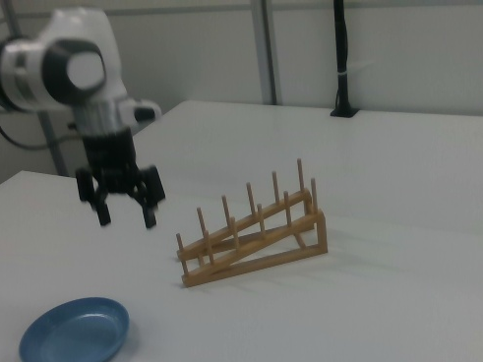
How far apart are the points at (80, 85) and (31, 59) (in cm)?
6.6
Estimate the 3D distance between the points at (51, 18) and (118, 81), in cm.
12.3
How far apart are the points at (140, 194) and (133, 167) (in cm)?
4.3
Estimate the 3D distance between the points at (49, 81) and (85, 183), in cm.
24.0
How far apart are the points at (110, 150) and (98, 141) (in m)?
0.021
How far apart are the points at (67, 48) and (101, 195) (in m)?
0.265
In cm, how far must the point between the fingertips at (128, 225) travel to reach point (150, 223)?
5.1
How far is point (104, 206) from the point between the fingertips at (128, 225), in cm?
5.4
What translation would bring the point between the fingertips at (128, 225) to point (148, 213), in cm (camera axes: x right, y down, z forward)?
4.0, -1.8, -3.8
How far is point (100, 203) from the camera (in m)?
0.996
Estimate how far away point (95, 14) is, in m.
0.837
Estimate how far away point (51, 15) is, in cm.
82.4
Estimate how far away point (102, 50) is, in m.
0.849
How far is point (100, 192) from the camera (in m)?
0.964
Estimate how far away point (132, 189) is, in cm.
95.4
